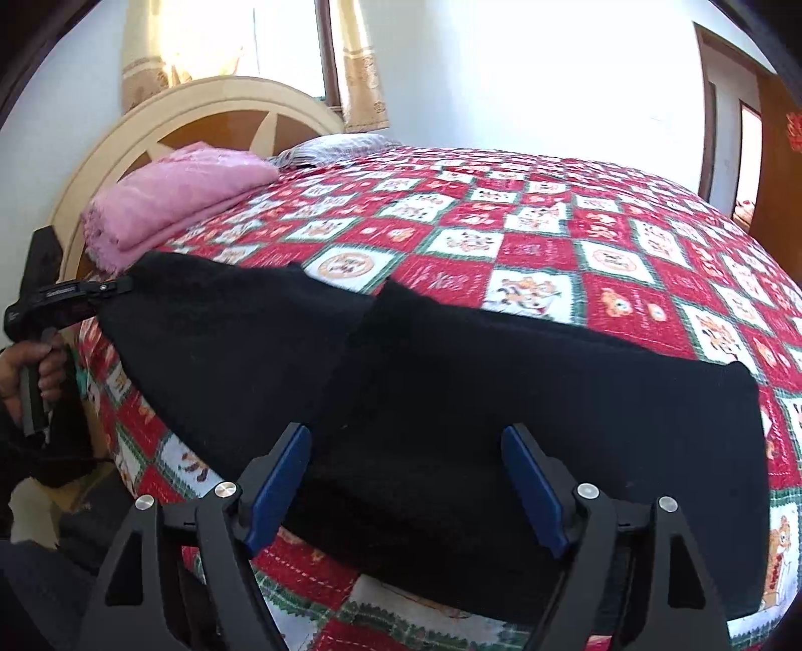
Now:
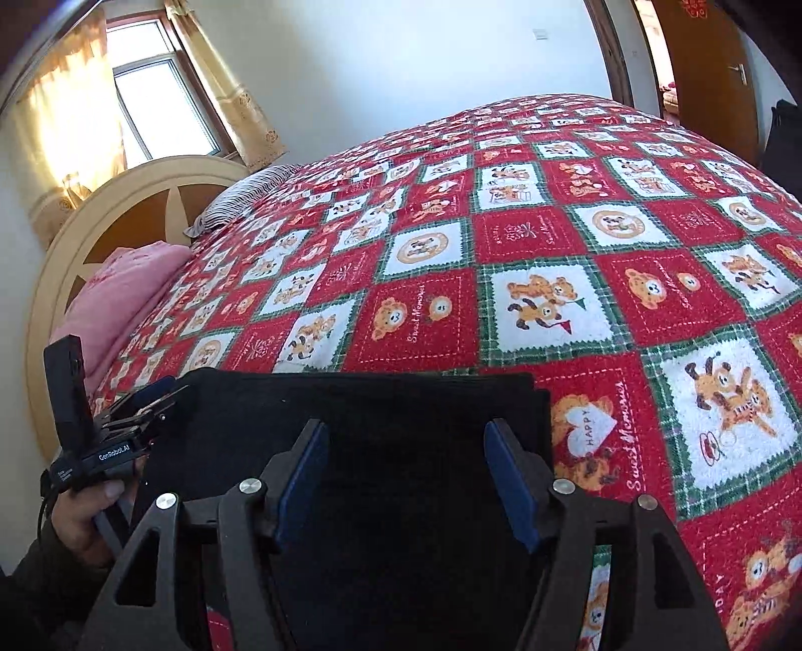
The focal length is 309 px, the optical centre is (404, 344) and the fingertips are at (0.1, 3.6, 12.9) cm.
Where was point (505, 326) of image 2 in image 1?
[703, 342]
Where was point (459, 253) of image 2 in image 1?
[651, 278]
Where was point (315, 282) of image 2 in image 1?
[499, 245]
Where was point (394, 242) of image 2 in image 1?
[582, 245]
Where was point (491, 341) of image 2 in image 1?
[699, 349]
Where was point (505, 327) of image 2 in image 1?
[703, 342]
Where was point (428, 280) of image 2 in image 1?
[637, 288]
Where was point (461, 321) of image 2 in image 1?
[676, 328]
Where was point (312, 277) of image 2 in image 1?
[490, 240]
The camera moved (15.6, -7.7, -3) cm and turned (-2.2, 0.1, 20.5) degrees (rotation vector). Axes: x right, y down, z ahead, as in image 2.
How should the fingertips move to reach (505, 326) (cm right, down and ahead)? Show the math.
In image 1: (703, 342)
Lens distortion: too large to triangulate
Estimated depth ≈ 18.2 cm
Right of the camera ≈ 6.2 cm
Down from the camera ≈ -1.1 cm
From the fingertips = (right, down, depth) - fingertips = (6.2, -1.1, 18.2) - (0.1, 3.6, 12.9) = (6.1, -4.7, 5.3) cm
Would closing now pinch that exact spot? no
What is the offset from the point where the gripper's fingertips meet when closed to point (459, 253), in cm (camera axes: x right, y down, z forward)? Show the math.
In image 1: (651, 278)
Lens distortion: too large to triangulate
Estimated depth ≈ 25.3 cm
Right of the camera ≈ 4.7 cm
Down from the camera ≈ -7.7 cm
From the fingertips = (right, down, depth) - fingertips = (4.7, -7.7, 25.3) - (0.1, 3.6, 12.9) = (4.6, -11.3, 12.4) cm
Would closing now pinch that exact spot? no
